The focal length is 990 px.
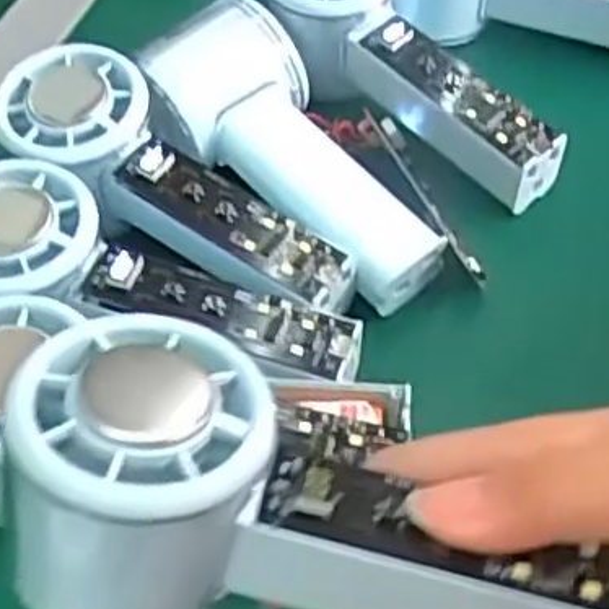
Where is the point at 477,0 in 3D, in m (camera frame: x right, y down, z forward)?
(0.078, -0.137, 0.441)

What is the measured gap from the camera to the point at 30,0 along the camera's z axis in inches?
22.37

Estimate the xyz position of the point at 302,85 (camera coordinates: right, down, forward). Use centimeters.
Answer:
(-0.1, -9.0, 40.4)

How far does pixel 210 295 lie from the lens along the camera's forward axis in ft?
1.114

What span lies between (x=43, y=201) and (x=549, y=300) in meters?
0.190

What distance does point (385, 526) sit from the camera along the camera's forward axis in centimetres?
23.1

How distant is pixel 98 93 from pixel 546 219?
0.183 metres

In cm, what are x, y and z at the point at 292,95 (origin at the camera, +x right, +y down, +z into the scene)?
(-0.5, -8.6, 40.3)

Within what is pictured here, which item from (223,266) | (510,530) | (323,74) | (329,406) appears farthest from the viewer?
(323,74)

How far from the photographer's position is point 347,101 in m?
0.438

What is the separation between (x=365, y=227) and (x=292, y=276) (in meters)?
0.043

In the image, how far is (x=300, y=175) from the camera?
38.1 cm

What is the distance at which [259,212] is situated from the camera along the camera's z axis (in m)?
0.361

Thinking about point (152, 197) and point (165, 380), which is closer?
point (165, 380)

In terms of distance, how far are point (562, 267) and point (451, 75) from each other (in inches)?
3.50

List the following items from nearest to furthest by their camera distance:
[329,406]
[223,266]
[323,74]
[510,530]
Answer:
[510,530] < [329,406] < [223,266] < [323,74]

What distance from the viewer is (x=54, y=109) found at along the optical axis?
36.6 cm

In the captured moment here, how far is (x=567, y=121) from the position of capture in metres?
0.432

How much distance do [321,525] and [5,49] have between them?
0.449 meters

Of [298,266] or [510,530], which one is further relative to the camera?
[298,266]

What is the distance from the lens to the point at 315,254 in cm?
35.4

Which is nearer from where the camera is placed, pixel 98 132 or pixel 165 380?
pixel 165 380

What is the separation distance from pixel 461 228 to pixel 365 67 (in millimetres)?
83
